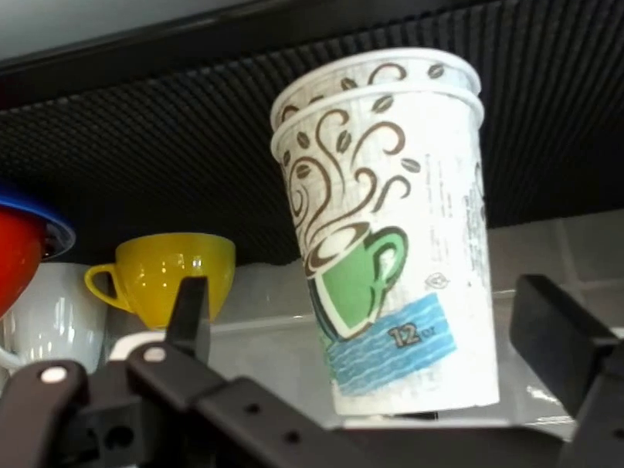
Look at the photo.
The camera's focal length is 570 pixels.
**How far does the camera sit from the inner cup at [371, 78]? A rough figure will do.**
~205 mm

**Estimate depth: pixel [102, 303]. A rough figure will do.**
~470 mm

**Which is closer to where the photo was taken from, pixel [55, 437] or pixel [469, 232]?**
Pixel [55, 437]

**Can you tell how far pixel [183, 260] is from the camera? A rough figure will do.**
~397 mm

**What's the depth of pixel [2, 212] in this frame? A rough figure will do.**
~263 mm

